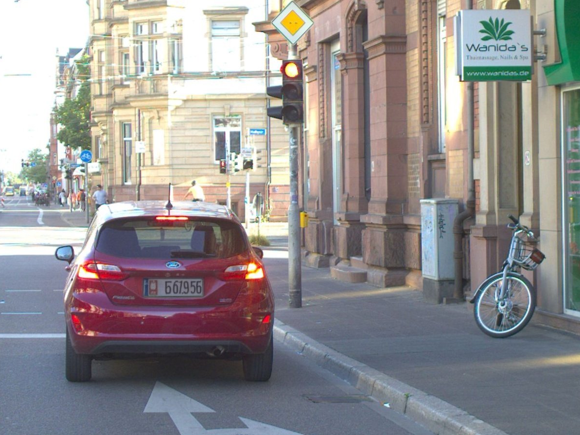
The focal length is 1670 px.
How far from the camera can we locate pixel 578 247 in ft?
54.2

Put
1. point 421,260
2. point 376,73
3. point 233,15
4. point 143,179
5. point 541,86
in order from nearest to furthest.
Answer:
point 541,86 → point 421,260 → point 376,73 → point 233,15 → point 143,179

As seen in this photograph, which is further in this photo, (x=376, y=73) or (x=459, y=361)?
(x=376, y=73)

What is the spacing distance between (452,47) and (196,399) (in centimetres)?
1119

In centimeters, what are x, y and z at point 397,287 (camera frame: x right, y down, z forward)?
(151, 97, 2351)

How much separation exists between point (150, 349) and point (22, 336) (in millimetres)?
4932

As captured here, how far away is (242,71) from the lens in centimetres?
7157

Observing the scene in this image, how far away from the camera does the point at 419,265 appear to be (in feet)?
77.0

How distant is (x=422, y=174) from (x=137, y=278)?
11102mm

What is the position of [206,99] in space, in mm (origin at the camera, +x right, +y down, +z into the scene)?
(-3596, -5032, 71569)

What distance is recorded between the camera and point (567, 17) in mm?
16391

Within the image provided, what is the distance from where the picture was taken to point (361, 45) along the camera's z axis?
86.6 ft

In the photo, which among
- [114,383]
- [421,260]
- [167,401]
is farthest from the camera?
[421,260]

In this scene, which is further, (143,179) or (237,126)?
(143,179)

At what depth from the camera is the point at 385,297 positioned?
22.1 meters

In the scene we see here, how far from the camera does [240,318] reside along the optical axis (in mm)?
13029

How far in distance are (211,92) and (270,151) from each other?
10.2 metres

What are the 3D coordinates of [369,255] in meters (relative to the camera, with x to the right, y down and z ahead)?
(1.25, 0.59, 26.22)

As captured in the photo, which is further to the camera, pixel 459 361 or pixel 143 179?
pixel 143 179

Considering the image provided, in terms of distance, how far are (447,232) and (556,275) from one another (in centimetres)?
358

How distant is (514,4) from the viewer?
18.8 m

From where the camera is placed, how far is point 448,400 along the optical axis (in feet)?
38.0

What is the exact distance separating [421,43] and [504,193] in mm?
4832
